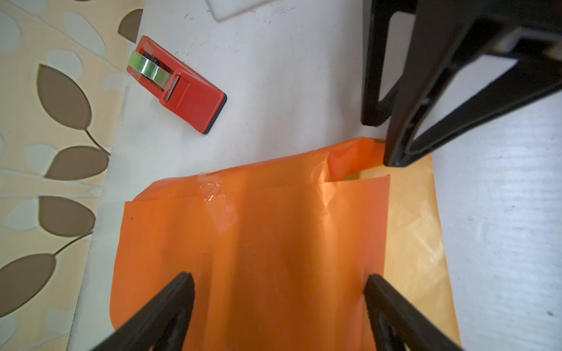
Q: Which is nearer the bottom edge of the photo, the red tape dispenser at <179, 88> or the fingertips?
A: The fingertips are nearer the bottom of the photo than the red tape dispenser at <179, 88>.
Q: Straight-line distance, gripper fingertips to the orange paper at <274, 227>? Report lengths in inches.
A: 1.2 inches away.
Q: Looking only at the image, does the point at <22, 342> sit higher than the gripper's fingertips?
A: No.
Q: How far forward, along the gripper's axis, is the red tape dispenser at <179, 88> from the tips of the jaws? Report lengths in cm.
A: The red tape dispenser at <179, 88>: 19.0 centimeters.
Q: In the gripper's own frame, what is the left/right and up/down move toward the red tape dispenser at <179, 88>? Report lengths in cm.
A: It's 11.5 centimeters to the left and 7.1 centimeters up.
